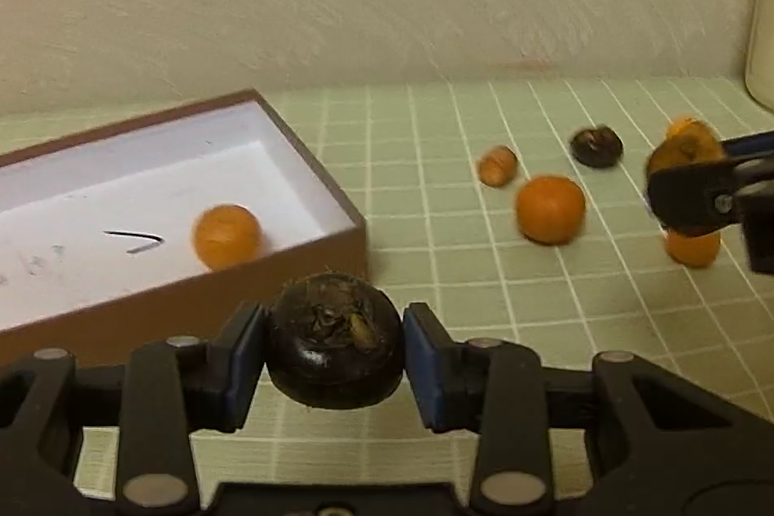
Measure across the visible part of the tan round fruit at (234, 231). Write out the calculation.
Physical size ≈ 4.0 cm
Edges: (193, 246), (258, 224)
Size in pixels = sqrt((258 - 193)^2 + (246 - 224)^2) = 69 px
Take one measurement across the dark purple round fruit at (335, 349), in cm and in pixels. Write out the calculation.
Physical size ≈ 3.4 cm
Edges: (335, 273), (335, 408)
Size in pixels = 408 - 273 = 135 px
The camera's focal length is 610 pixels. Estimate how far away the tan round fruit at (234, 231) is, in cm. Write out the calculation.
Depth = focal length * physical size / size in pixels = 610 * 4.0 / 69 = 35.4 cm
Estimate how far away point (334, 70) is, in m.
0.592
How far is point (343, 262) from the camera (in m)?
0.309
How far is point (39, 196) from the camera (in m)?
0.434
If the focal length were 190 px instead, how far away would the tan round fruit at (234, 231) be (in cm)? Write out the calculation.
Depth = focal length * physical size / size in pixels = 190 * 4.0 / 69 = 11.0 cm
